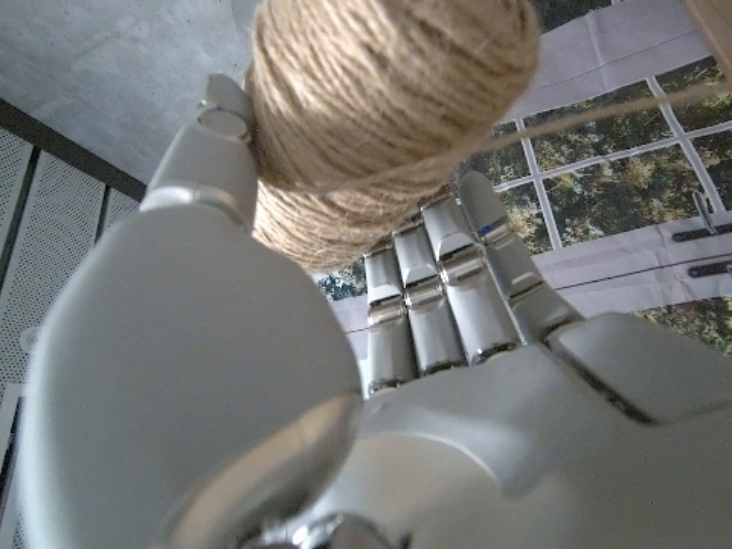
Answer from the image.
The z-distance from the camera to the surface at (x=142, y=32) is 34.9in.
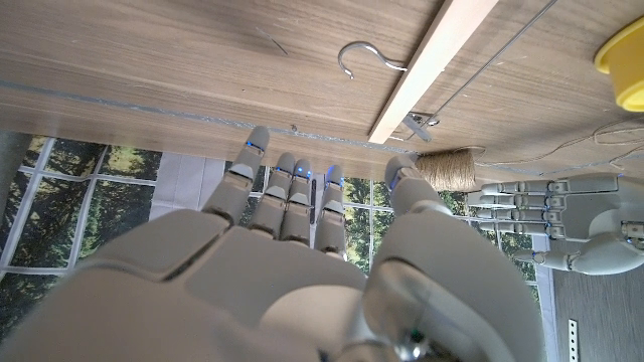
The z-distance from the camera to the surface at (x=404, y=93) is 9.9in.
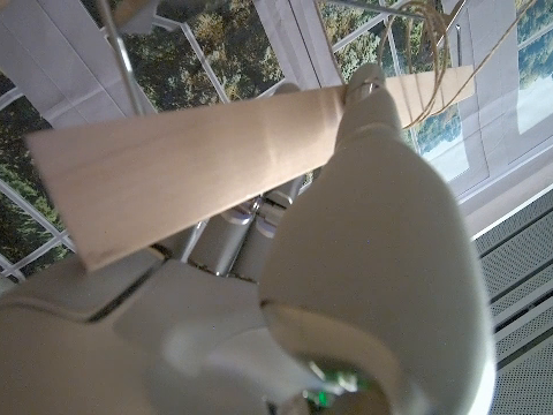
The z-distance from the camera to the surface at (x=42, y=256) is 19.7in.
